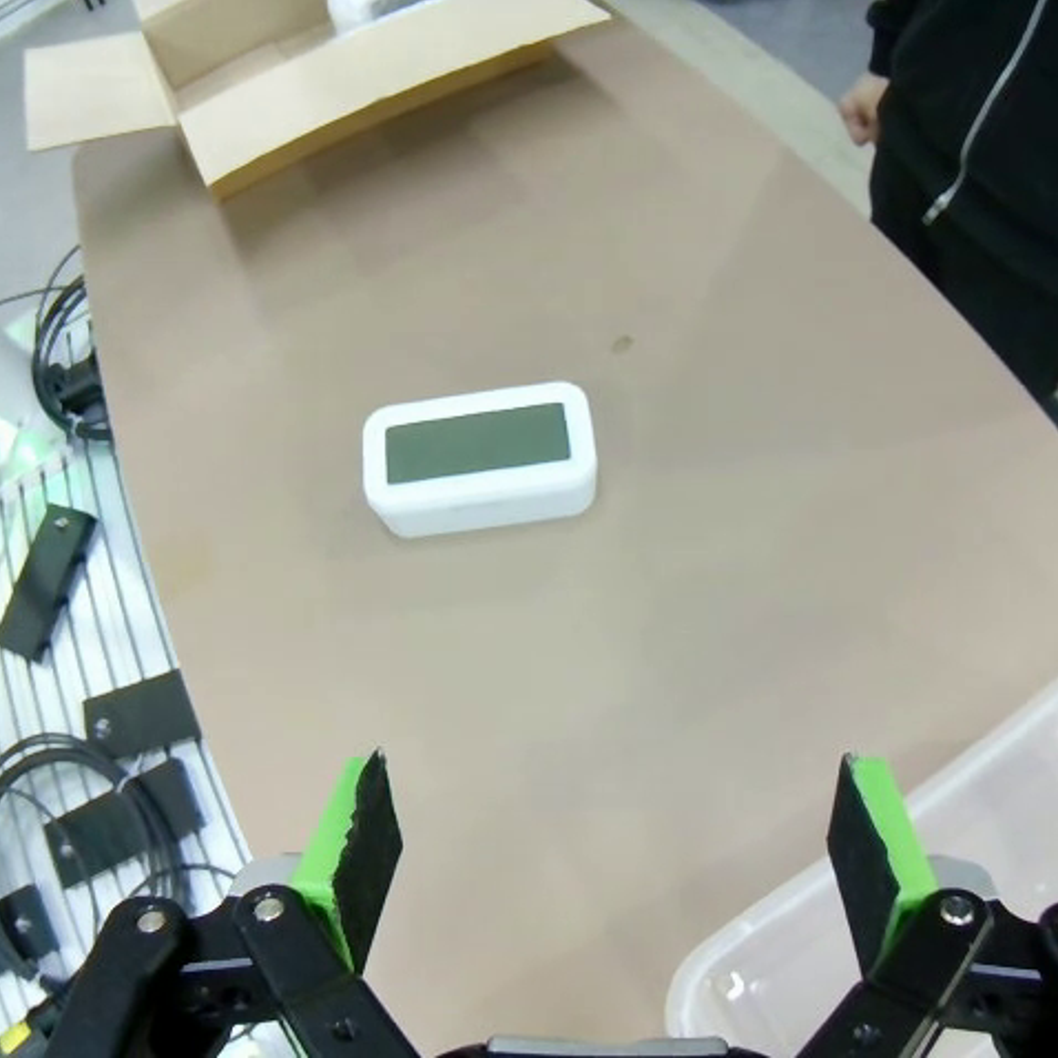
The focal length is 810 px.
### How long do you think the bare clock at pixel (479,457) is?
It's about 12.4 centimetres long.

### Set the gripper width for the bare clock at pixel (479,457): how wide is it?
It's about 7.1 centimetres across.

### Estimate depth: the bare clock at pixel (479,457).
About 41.9 centimetres from the camera.

